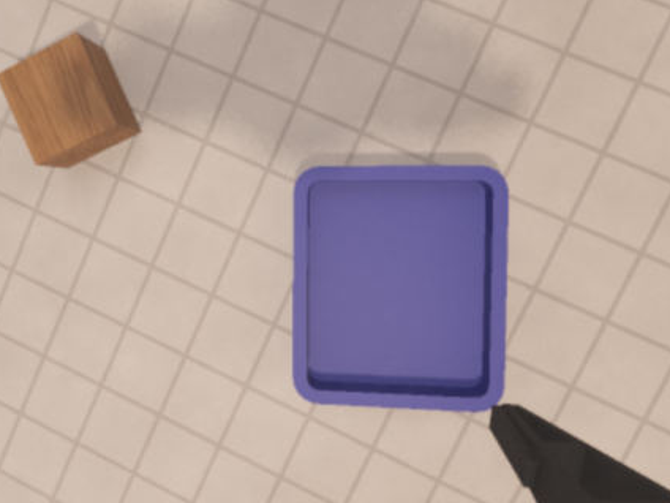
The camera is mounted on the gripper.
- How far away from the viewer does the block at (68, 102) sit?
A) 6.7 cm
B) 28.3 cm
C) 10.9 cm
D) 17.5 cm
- B)
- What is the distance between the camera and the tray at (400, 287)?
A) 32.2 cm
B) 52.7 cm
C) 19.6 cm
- A)
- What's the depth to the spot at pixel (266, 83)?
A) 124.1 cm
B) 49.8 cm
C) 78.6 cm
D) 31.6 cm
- D)
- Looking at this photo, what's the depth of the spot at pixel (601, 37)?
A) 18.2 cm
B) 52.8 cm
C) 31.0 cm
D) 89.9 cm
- C)
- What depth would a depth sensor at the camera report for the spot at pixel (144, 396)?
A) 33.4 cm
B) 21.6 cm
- A)
